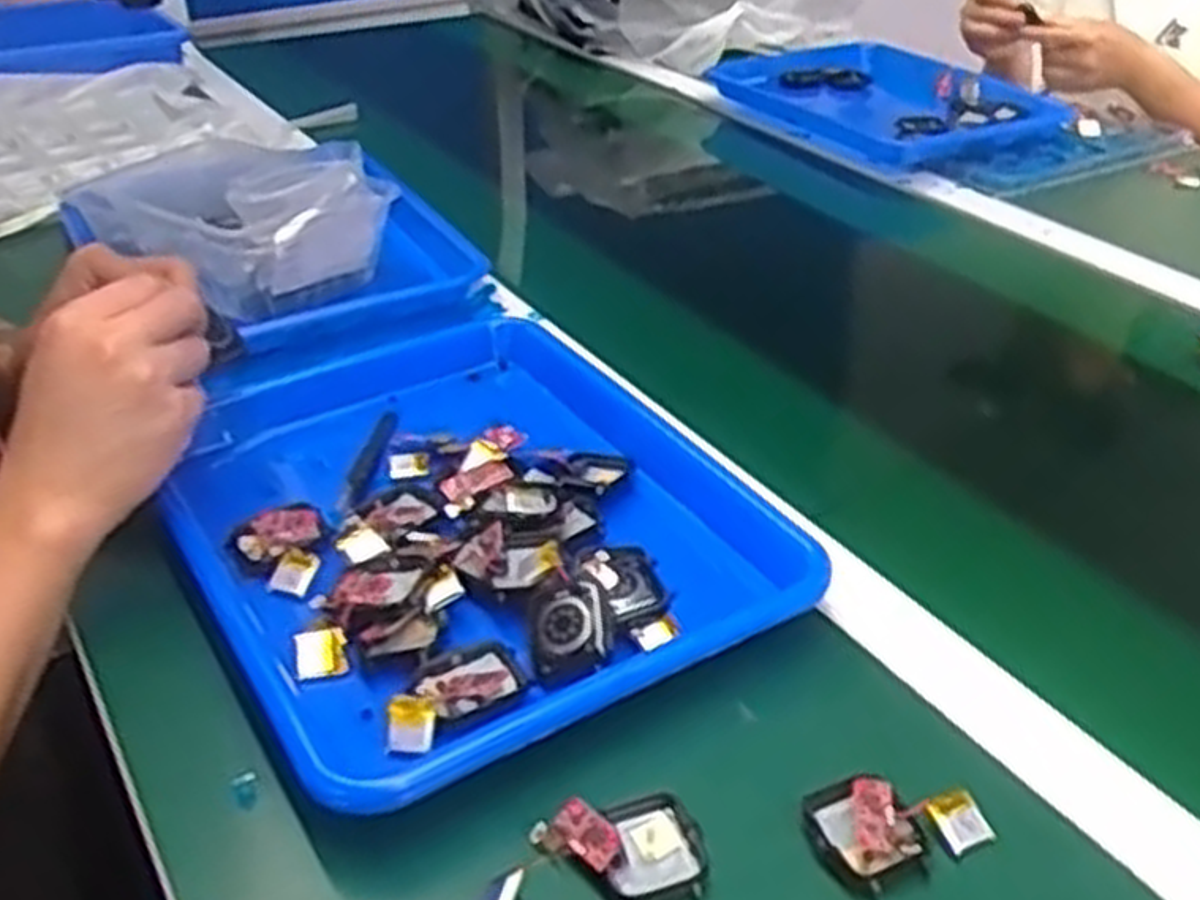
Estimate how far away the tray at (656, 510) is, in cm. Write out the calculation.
Opposite edges: (303, 794), (818, 543)
Actual size ≈ 29.6 cm
Size in the image = √((818 - 303)² + (794 - 543)²) = 573 px
Focal length ≈ 1240 px
Depth = focal length × actual size / size in the image = 1240 × 29.6 / 573 = 64.1 cm
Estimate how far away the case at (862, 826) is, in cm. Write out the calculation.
Opposite edges: (821, 788), (877, 896)
Actual size ≈ 4.7 cm
Size in the image = √((877 - 821)² + (896 - 788)²) = 122 px
Depth = focal length × actual size / size in the image = 1240 × 4.7 / 122 = 47.8 cm
